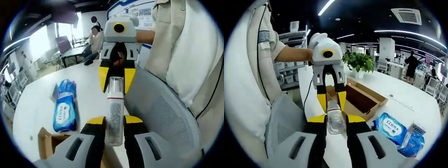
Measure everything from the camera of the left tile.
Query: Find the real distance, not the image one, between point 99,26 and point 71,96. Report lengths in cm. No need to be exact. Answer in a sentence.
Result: The direct distance between point 99,26 and point 71,96 works out to 200 cm.
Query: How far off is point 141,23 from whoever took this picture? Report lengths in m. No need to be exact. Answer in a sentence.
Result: The range from the camera to point 141,23 is 1.35 m.
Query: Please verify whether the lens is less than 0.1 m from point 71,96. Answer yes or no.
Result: no
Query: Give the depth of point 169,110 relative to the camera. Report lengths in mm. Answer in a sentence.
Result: From the viewpoint of this photo, point 169,110 is 183 mm away.
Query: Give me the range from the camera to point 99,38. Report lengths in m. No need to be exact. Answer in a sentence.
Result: Point 99,38 appears at a camera distance of 1.55 m.
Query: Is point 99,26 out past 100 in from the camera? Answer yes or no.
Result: no
